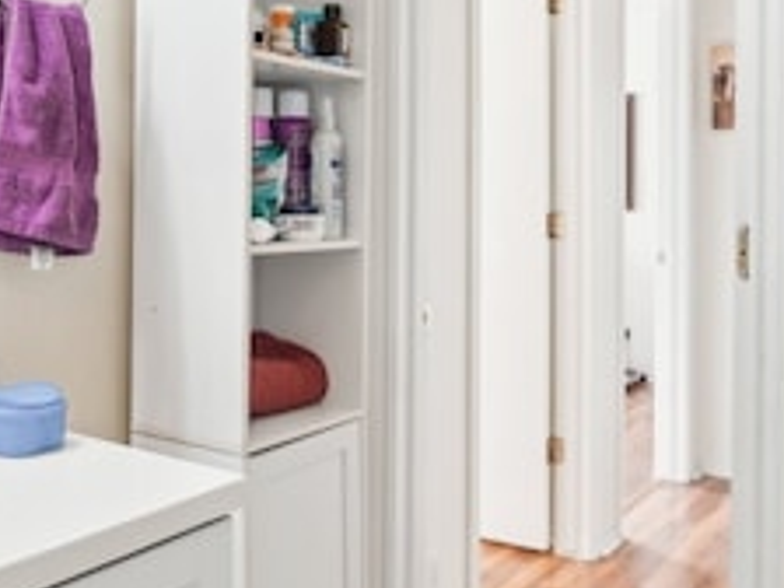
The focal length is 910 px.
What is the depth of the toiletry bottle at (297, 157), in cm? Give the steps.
Endpoints: (295, 87), (295, 213)
True size: about 20.2 cm
Size in pixels = 213 - 87 = 126 px
Distance from the camera = focal length * true size / size in pixels = 910 * 20.2 / 126 = 145.9 cm
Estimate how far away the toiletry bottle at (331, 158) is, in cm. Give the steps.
Endpoints: (329, 95), (328, 239)
True size: about 23.9 cm
Size in pixels = sqrt((329 - 328)^2 + (239 - 95)^2) = 144 px
Distance from the camera = focal length * true size / size in pixels = 910 * 23.9 / 144 = 151.0 cm
